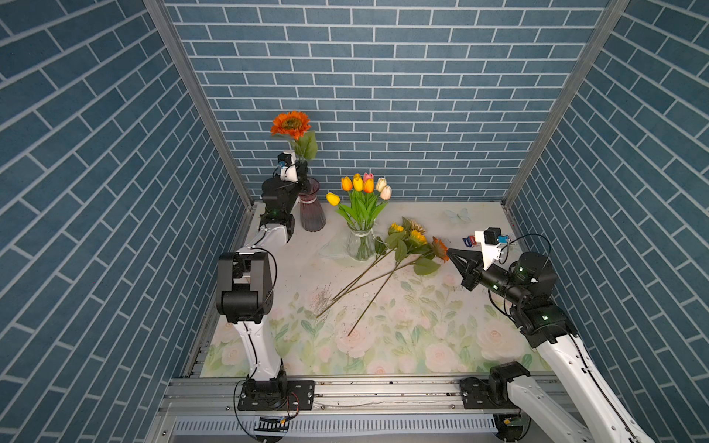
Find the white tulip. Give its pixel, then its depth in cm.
(380, 183), 86.9 cm
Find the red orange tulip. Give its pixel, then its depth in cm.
(367, 184), 84.4 cm
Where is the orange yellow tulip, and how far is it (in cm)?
(358, 181), 86.3 cm
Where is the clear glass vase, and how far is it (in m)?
(361, 246), 1.012 m
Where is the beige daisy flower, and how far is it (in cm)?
(414, 225), 106.7 cm
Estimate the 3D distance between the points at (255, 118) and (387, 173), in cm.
53.7
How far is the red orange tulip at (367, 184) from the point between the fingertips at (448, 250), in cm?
31.9
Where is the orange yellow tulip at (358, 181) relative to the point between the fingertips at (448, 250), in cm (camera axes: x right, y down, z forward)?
-23.5, -20.3, 17.1
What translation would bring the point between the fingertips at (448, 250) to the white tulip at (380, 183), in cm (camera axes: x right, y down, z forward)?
-16.3, -19.8, 17.7
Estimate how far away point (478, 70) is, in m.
0.843
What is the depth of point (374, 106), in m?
0.929
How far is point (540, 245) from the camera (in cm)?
104.8
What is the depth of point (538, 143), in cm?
101.7
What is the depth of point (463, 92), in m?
0.893
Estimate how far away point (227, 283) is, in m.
0.530
